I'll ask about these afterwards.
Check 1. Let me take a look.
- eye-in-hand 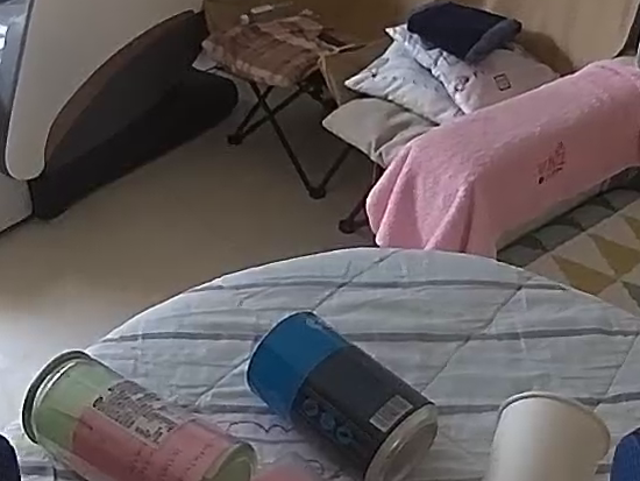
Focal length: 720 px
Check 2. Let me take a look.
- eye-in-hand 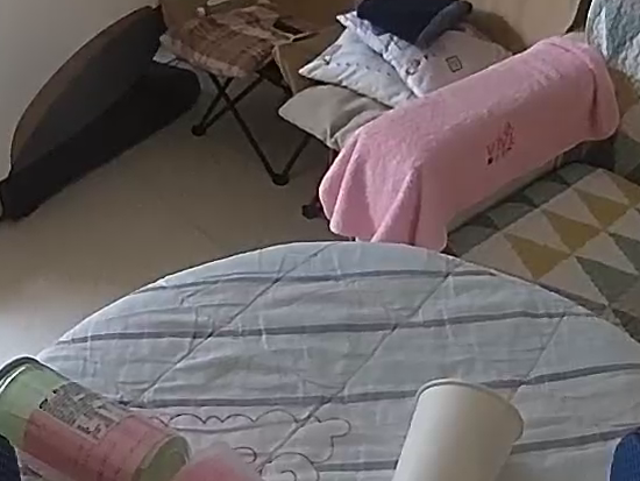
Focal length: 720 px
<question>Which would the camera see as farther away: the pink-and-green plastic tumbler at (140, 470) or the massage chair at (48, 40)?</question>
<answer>The more distant is the massage chair.</answer>
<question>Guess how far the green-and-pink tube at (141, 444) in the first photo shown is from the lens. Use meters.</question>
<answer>0.373 m.</answer>
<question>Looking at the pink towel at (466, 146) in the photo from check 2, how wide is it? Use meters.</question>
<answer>Probably around 0.213 m.</answer>
